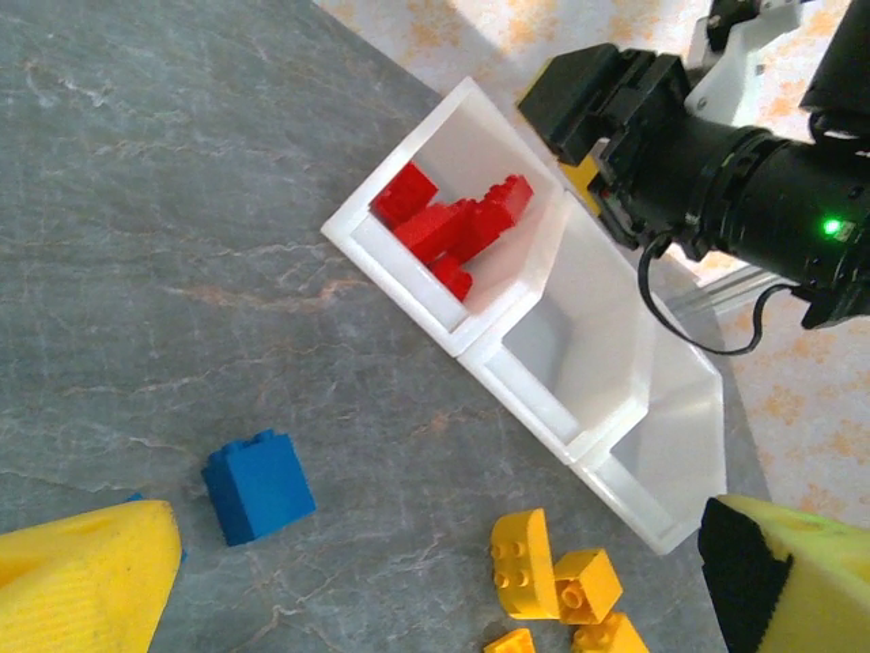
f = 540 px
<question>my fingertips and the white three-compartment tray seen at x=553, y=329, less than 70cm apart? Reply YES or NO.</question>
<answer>YES</answer>
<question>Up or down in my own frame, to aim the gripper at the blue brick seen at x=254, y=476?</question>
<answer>down</answer>
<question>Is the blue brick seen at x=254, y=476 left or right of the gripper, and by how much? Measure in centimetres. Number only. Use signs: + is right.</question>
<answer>-7.9</answer>
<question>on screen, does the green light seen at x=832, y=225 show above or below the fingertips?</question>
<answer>above</answer>
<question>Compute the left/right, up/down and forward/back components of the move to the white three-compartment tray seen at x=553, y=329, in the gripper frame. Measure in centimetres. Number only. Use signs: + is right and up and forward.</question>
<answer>10.8, -14.3, 37.3</answer>
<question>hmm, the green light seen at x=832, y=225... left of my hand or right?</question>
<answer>right</answer>
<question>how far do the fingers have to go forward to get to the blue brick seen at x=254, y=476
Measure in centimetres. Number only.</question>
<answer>11.2</answer>
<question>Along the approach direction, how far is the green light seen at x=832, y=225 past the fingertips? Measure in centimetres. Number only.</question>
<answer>13.7</answer>
